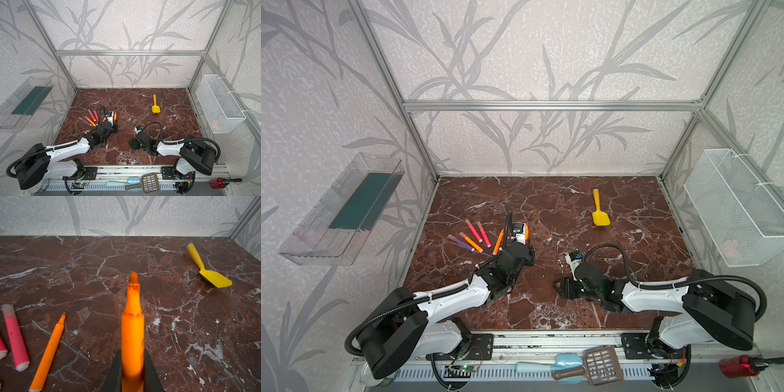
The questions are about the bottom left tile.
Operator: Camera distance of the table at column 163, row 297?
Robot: About 29.4cm from the camera.
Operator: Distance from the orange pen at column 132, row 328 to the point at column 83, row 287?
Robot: roughly 25.7cm
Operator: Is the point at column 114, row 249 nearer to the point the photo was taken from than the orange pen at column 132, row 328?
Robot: no
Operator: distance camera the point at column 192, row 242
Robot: It's 49.2cm away.
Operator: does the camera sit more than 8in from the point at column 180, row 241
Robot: yes
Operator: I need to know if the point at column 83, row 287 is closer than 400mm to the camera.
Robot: yes
